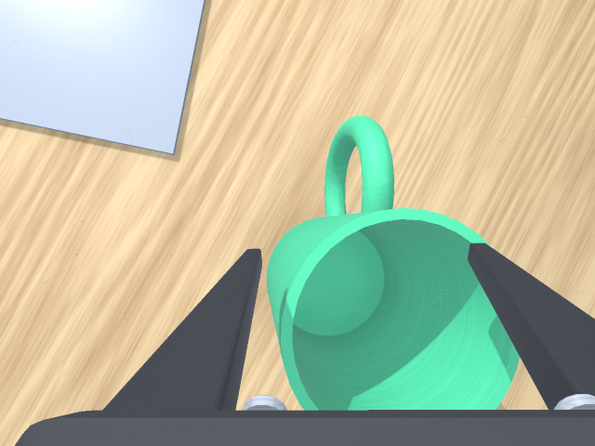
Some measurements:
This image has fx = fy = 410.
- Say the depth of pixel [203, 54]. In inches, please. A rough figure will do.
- 9 in from the camera.
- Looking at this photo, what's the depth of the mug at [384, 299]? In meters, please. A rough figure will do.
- Close to 0.22 m.
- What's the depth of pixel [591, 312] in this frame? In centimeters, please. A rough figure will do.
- It's roughly 24 cm from the lens.
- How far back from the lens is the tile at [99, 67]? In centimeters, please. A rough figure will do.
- The camera is 21 cm from the tile at [99, 67].
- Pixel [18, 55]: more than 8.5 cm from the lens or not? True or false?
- True
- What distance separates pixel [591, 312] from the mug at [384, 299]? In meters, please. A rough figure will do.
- Estimated: 0.13 m.
